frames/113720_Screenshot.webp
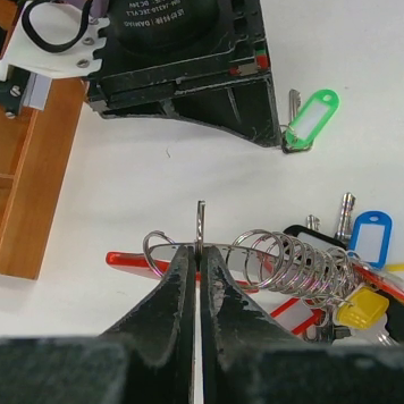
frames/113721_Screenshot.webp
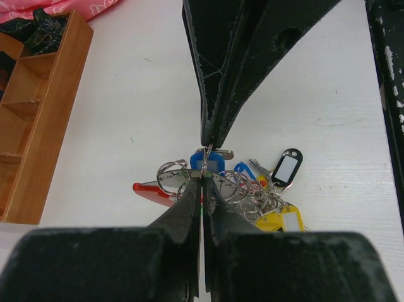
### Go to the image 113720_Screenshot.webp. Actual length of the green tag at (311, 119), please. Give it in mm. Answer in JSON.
{"result_mm": 54}

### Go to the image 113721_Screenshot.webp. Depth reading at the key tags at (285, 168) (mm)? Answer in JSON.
{"result_mm": 267}

